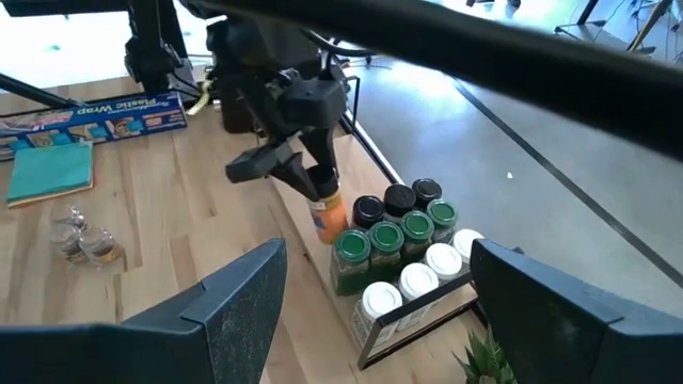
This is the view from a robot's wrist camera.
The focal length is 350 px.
> If this image were rotated 180 degrees, which side of the black lid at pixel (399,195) would the gripper be on, left or right?
right
> If the gripper's lateral error is its position minus the black lid's, with leftward positive in the camera view, is that error negative or positive?
positive
